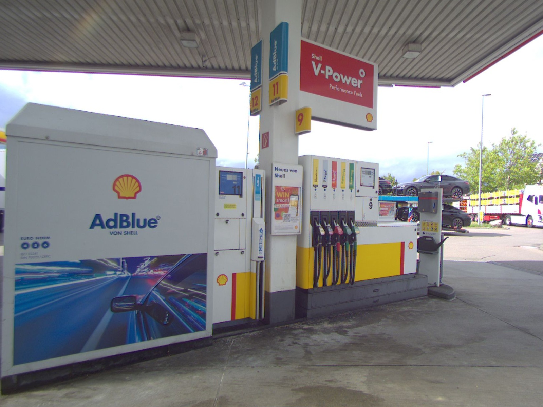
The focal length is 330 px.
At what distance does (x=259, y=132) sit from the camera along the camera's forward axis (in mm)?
4403

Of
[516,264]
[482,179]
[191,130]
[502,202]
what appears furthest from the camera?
[482,179]

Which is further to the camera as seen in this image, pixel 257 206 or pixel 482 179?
pixel 482 179

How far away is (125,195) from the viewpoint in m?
3.20

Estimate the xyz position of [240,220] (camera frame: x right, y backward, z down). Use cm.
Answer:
(-36, -397, 20)

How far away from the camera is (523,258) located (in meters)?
10.4

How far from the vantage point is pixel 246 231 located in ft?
13.2

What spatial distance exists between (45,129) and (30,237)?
875 mm

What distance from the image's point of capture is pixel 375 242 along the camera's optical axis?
5075 millimetres

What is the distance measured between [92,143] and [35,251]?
3.21 ft

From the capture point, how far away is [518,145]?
183 feet

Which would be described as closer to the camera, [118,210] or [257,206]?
[118,210]

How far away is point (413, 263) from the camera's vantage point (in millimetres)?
5603

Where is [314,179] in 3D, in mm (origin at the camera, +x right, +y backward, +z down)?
(585, -4479, -314)

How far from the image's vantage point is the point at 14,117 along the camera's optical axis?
2.80 m

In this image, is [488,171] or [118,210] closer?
[118,210]

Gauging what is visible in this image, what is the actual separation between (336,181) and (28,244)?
348 cm

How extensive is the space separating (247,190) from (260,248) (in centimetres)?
75

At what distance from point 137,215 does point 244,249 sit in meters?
1.28

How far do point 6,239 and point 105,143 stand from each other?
3.46 ft

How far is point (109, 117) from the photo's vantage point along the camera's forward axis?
3.18m

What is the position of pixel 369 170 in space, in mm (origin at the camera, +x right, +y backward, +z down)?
(1488, -5008, -482)

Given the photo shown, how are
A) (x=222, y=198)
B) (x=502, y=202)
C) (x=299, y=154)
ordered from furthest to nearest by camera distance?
(x=502, y=202) > (x=299, y=154) > (x=222, y=198)
